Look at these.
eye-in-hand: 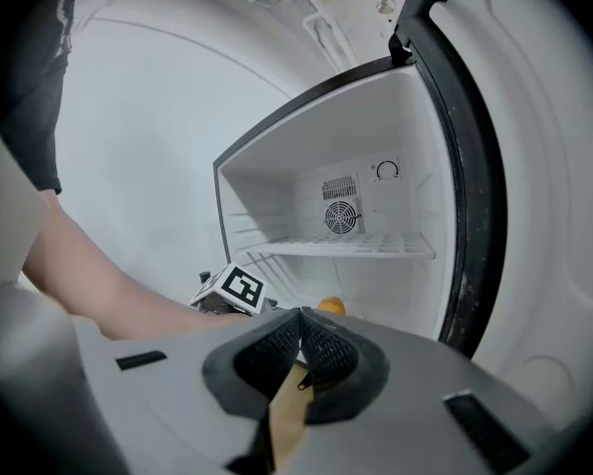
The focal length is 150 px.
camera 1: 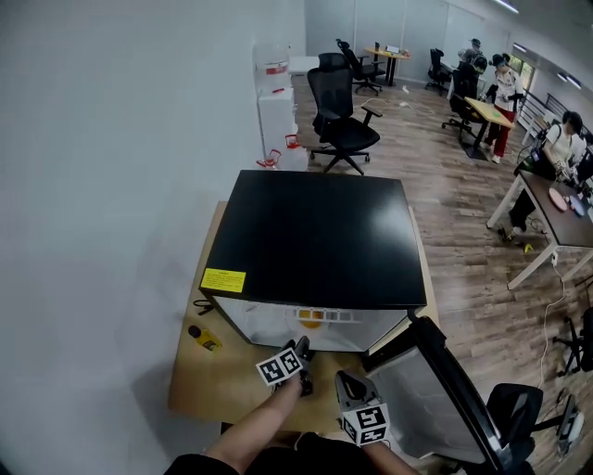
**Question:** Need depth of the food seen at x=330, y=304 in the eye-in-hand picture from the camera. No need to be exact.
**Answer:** 305 mm, roughly.

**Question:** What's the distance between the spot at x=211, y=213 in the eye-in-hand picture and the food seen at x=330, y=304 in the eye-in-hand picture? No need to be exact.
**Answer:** My estimate is 535 mm.

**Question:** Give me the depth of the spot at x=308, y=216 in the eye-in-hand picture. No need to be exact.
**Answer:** 402 mm.

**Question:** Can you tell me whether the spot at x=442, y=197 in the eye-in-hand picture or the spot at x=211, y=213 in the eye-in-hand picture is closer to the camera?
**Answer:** The spot at x=442, y=197 in the eye-in-hand picture is in front.

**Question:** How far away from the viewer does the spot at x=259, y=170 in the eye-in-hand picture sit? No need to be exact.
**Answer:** 320 mm from the camera.

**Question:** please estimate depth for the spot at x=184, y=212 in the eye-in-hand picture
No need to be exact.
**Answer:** Estimated at 471 mm.

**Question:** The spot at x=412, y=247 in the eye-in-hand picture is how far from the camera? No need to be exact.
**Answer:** Its depth is about 161 mm.

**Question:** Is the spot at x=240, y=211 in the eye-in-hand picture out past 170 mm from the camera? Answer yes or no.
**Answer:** yes

